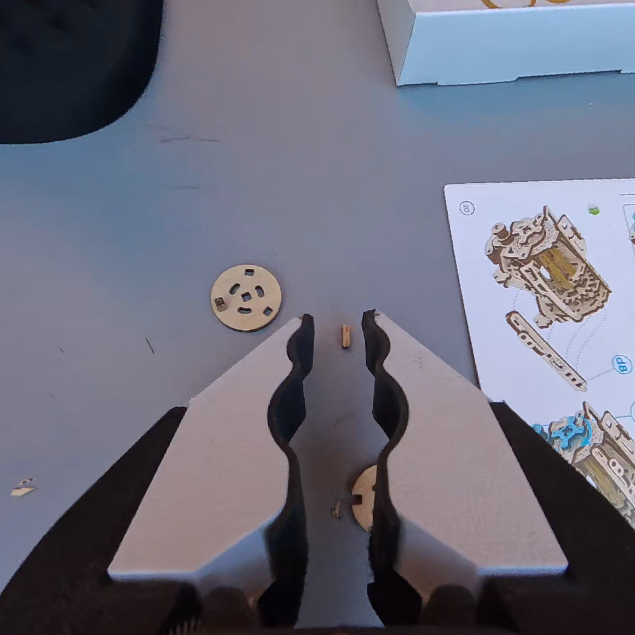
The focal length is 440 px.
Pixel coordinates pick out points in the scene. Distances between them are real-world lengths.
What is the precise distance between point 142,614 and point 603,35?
252mm

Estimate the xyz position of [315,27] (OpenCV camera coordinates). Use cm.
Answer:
(0.0, -12.8, 21.2)

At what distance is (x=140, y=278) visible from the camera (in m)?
0.17

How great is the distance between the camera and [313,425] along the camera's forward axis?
156mm

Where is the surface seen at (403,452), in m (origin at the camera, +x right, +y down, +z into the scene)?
(0.016, 0.026, 0.080)

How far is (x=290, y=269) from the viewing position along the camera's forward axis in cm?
17.5

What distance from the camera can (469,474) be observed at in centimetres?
7.5

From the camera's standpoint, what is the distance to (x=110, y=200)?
18.1cm

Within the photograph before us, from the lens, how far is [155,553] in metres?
0.07

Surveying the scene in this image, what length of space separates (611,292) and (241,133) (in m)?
0.17

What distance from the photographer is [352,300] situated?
0.17 m

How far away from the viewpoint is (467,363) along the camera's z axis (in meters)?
0.17

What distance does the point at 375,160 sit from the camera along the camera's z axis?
192 mm

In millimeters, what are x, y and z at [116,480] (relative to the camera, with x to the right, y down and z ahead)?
(-35, 29, 78)
